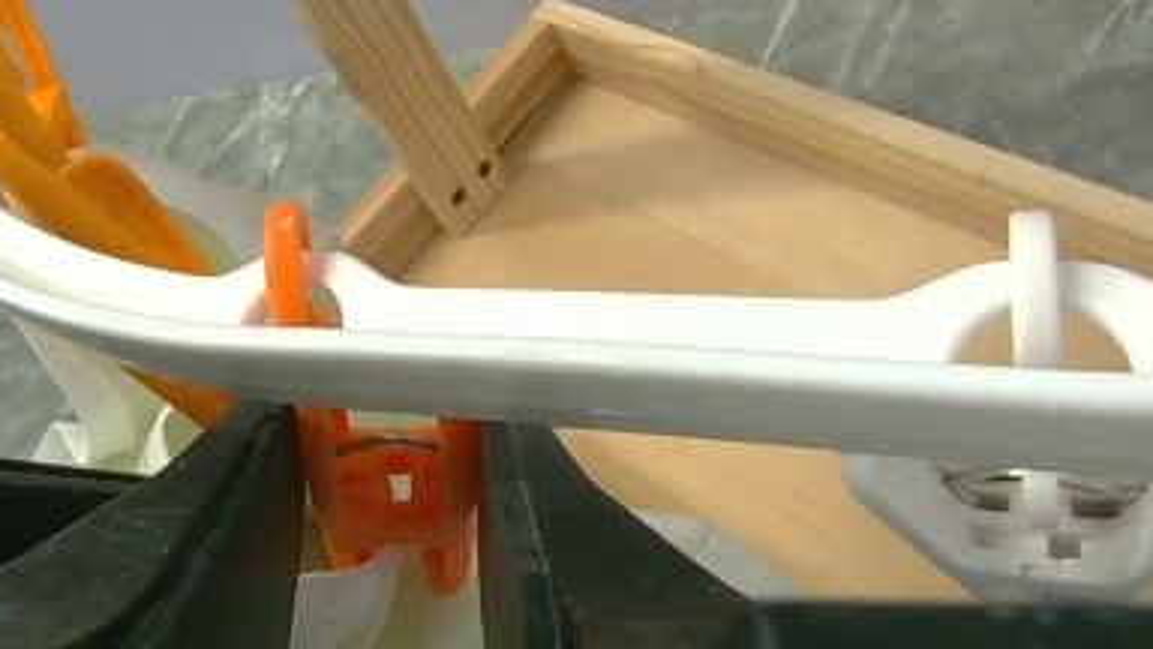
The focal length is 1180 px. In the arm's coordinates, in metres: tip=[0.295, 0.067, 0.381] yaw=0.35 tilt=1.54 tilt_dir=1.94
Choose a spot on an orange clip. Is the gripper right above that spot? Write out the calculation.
Orange clip: pixel (385, 488)
Spot straight below the gripper: (389, 404)
Gap right in the picture ≈ 0.001 m
Gap up in the picture ≈ -0.014 m
Picture right, in the arm's axes = (cos(yaw), sin(yaw)) = (cos(0.35), sin(0.35)) = (0.939, 0.343)
Picture up, in the arm's axes = (-sin(yaw), cos(yaw)) = (-0.343, 0.939)
Move = gap right × picture right + gap up × picture up = 0.001 × (0.939, 0.343) + (-0.014) × (-0.343, 0.939) = (0.006, -0.013) m
Goal = tip + move = (0.295, 0.067) + (0.006, -0.013) = (0.301, 0.054) m
Length of the move = √(0.006² + (-0.013)²) = 0.014 m
Lined up (within 0.02 m)? 0.014 < 0.02, so yes
